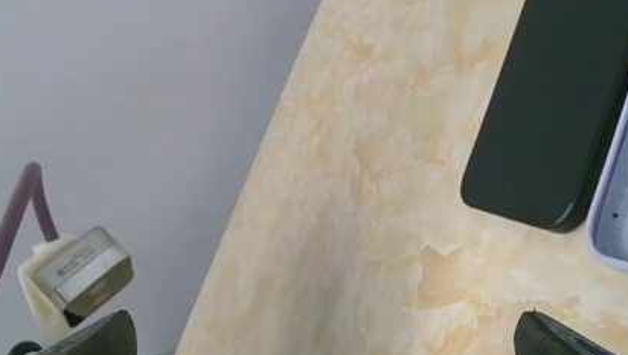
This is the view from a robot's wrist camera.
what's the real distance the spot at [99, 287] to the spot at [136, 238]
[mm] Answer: 319 mm
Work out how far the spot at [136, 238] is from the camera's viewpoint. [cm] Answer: 63.8 cm
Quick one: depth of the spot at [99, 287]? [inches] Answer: 12.8 in
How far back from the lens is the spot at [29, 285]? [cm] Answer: 31.2 cm
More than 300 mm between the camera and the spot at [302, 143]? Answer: yep
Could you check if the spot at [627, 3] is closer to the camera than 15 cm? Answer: nope
